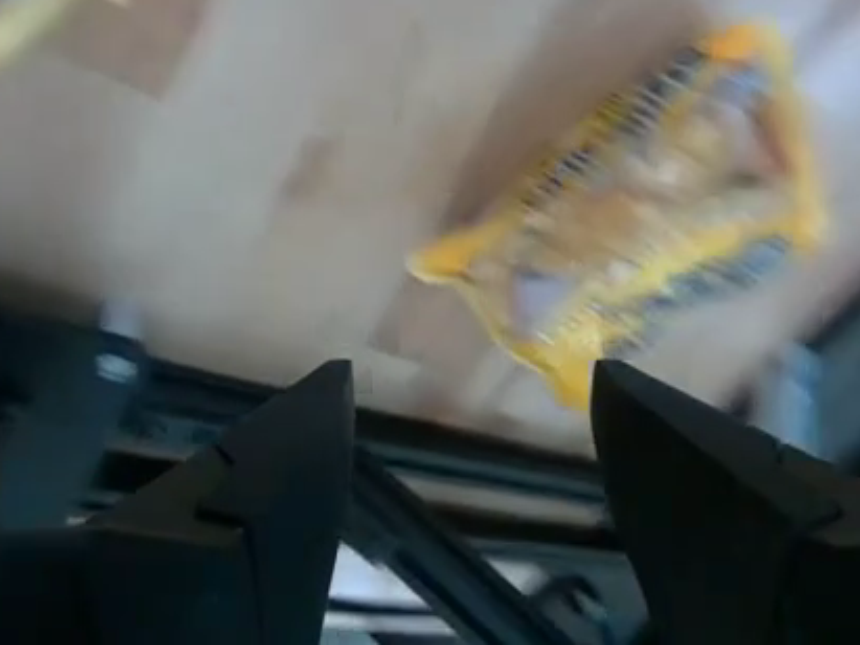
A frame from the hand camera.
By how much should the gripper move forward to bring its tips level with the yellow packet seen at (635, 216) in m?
Approx. 0.113 metres.
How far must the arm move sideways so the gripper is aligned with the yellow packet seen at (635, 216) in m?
It's 0.061 metres right.
